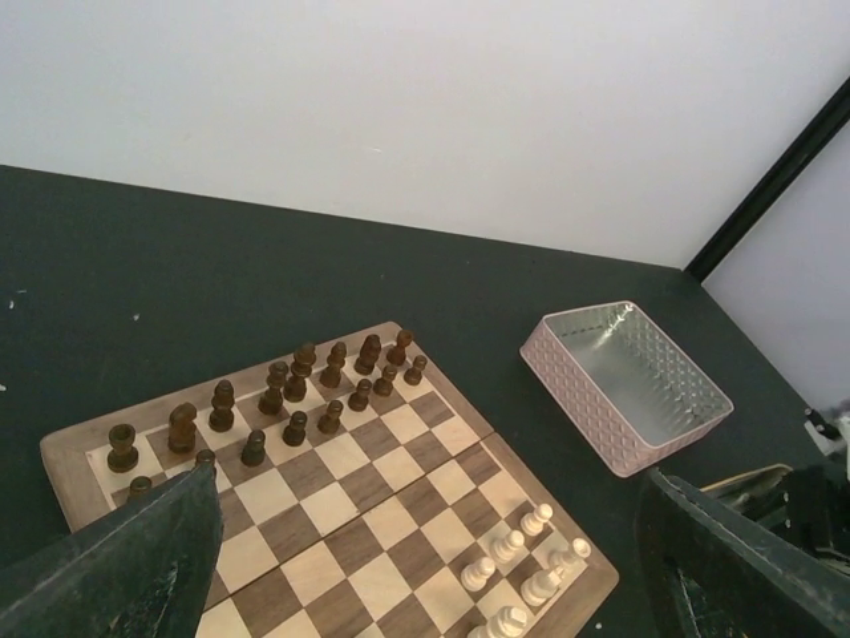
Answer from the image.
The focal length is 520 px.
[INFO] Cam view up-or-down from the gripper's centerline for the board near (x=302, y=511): Down
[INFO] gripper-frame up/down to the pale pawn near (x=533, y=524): Down: 8.9 inches
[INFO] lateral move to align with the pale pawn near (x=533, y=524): Right: 2.9 inches
